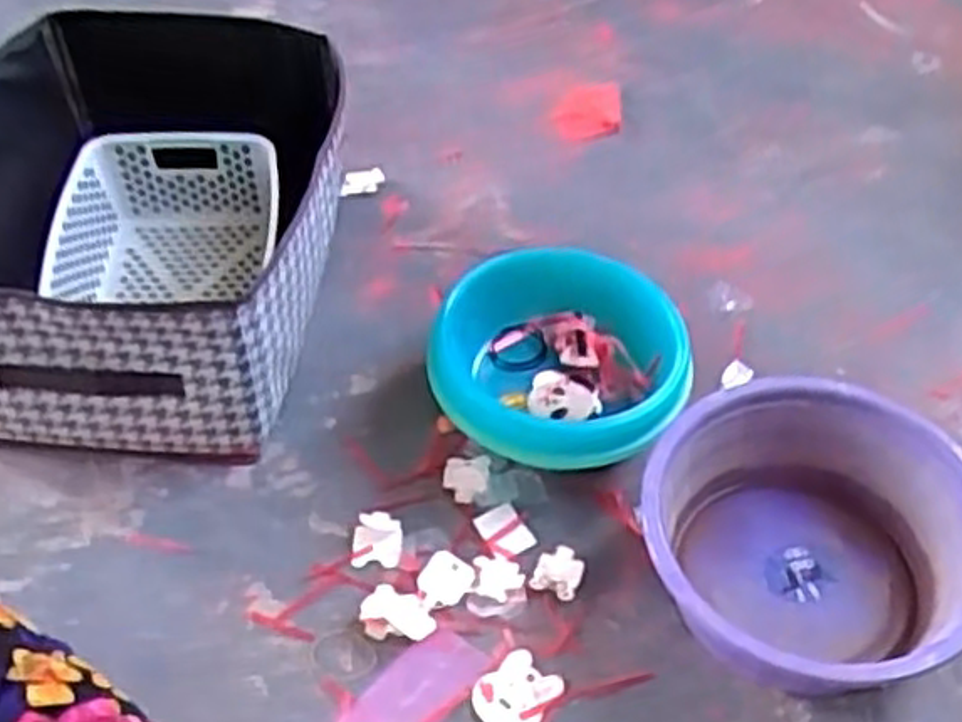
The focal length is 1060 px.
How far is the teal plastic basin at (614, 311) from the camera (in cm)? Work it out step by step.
Edge pixels: (424, 362), (694, 362)
Actual size ≈ 25.2 cm
Size in the image = 694 - 424 = 270 px
Distance from the camera = focal length * actual size / size in the image = 1060 * 25.2 / 270 = 98.9 cm
